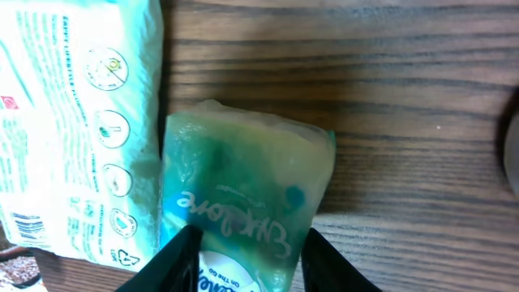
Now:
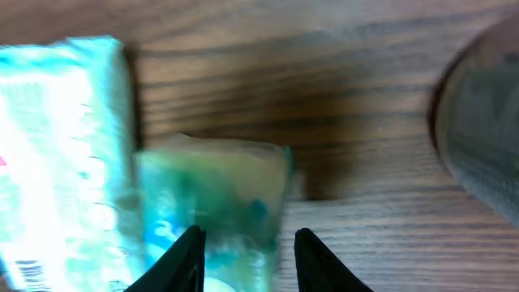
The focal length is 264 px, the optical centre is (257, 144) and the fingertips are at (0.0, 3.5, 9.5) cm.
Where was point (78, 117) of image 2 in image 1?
[103, 62]
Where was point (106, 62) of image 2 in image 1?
[145, 6]
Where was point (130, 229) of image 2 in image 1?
[142, 197]
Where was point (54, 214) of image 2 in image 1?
[61, 170]
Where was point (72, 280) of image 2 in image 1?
[74, 242]
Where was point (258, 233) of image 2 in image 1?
[289, 223]
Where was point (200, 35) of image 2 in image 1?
out of view
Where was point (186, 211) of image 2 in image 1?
[214, 185]
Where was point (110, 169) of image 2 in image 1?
[130, 129]
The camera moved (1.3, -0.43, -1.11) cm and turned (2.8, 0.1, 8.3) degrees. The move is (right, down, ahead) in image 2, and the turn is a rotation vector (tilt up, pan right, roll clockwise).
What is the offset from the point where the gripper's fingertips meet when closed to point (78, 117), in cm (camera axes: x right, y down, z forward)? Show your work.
Same point in image 1: (103, 62)
Lens distortion: small
Corrected for the turn = (103, 62) rotated by (-2.8, -0.1, -8.3) degrees = (95, 99)
Disparity in y = 99 - 117 = -18 px
Pixels from centre = 99 - 144 = -45 px
Depth = (focal length * move down - pixels from centre * move ahead) / disparity = (264 * (-0.43) - (-45) * (-1.11)) / (-18) = (-113.52 - 49.95) / (-18) = -163.47 / (-18) = 9.1 cm
Right of the camera = (x - centre x) * depth / focal length = (78 - 257) * 9.1 / 264 = -6.2 cm
Down from the camera = (y - centre y) * depth / focal length = (117 - 144) * 9.1 / 264 = -0.9 cm
Offset = (right, down, depth) - fingertips = (-6.2, -0.9, 9.1) - (0.0, 3.5, 9.5) = (-6.2, -4.4, -0.4) cm
Between the fingers? no
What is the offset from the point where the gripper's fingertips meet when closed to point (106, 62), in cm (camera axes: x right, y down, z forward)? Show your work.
Same point in image 1: (145, 6)
Lens distortion: small
Corrected for the turn = (145, 6) rotated by (-2.8, -0.1, -8.3) degrees = (130, 39)
Disparity in x = 130 - 106 = 24 px
Pixels from centre = 130 - 257 = -127 px
Depth = (focal length * move right - pixels from centre * move ahead) / disparity = (264 * 1.3 - (-127) * (-1.11)) / 24 = (343.2 - 140.97) / 24 = 202.23 / 24 = 8.4 cm
Right of the camera = (x - centre x) * depth / focal length = (106 - 257) * 8.4 / 264 = -4.8 cm
Down from the camera = (y - centre y) * depth / focal length = (62 - 144) * 8.4 / 264 = -2.6 cm
Offset = (right, down, depth) - fingertips = (-4.8, -2.6, 8.4) - (0.0, 3.5, 9.5) = (-4.8, -6.1, -1.1) cm
Between the fingers? no
